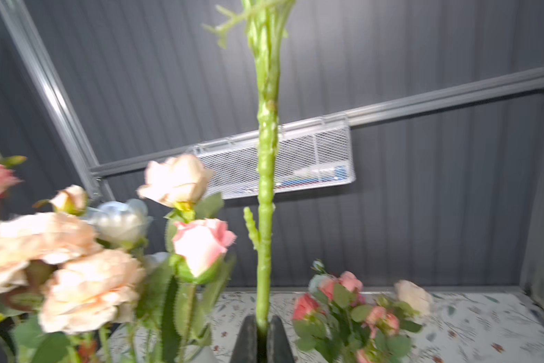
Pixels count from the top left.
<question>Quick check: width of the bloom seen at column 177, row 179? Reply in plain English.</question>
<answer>2.8in wide.</answer>
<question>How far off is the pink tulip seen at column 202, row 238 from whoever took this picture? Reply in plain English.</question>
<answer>Estimated at 8.1in.</answer>
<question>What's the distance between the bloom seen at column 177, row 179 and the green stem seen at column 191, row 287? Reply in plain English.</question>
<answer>About 4.5in apart.</answer>
